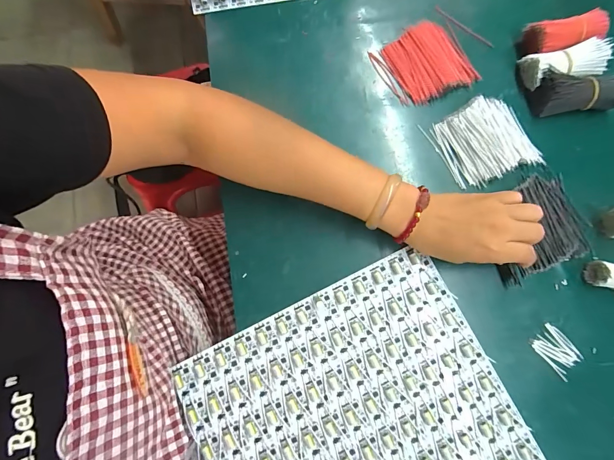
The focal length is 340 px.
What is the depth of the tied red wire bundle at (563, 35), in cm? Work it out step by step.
Opposite edges: (518, 42), (609, 21)
Physical span ≈ 11.2 cm
Span in pixels = √((609 − 518)² + (42 − 21)²) = 93 px
Distance = focal length × physical span ÷ span in pixels = 340 × 11.2 ÷ 93 = 40.9 cm
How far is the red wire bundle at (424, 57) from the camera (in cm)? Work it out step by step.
Opposite edges: (386, 85), (458, 43)
Physical span ≈ 9.9 cm
Span in pixels = √((458 − 386)² + (85 − 43)²) = 83 px
Distance = focal length × physical span ÷ span in pixels = 340 × 9.9 ÷ 83 = 40.6 cm
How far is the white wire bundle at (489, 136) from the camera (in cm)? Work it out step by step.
Opposite edges: (446, 166), (521, 125)
Physical span ≈ 9.7 cm
Span in pixels = √((521 − 446)² + (166 − 125)²) = 85 px
Distance = focal length × physical span ÷ span in pixels = 340 × 9.7 ÷ 85 = 38.8 cm
